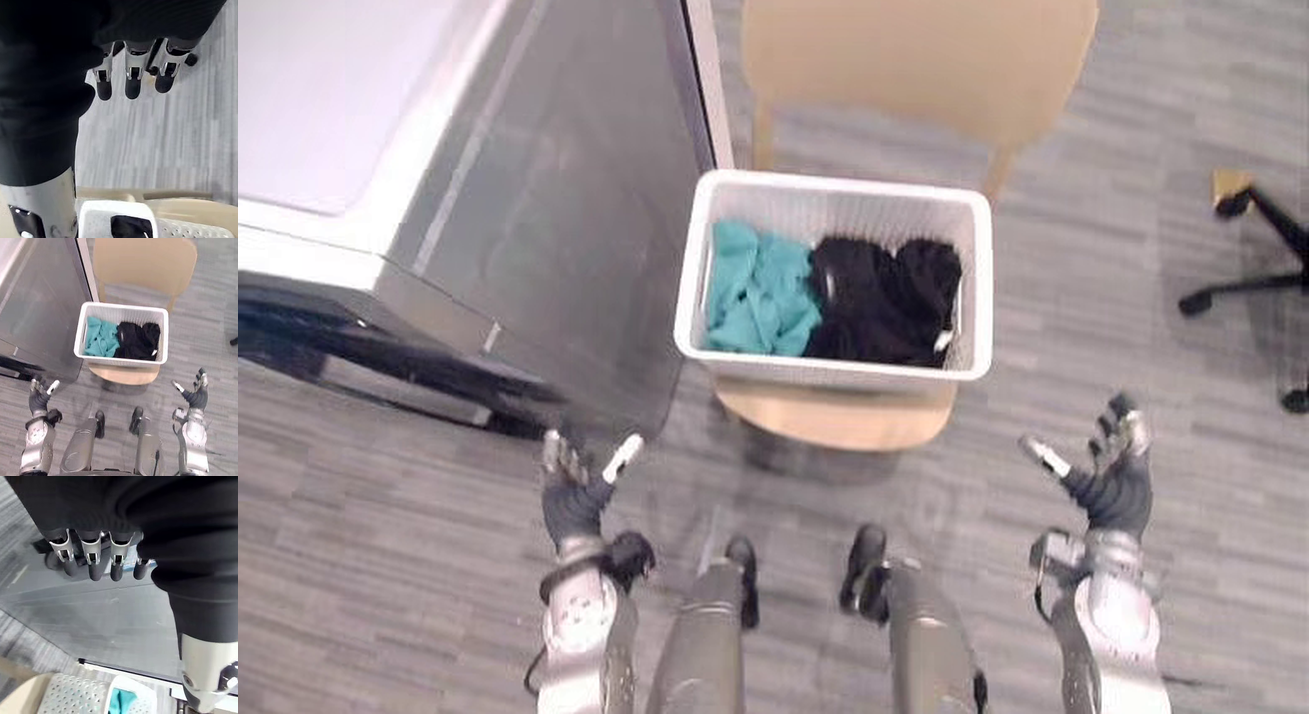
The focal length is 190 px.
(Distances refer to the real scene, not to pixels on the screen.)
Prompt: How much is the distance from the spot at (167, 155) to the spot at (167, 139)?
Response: 9 cm.

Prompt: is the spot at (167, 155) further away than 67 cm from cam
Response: Yes.

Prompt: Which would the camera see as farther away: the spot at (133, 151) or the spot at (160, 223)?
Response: The spot at (133, 151).

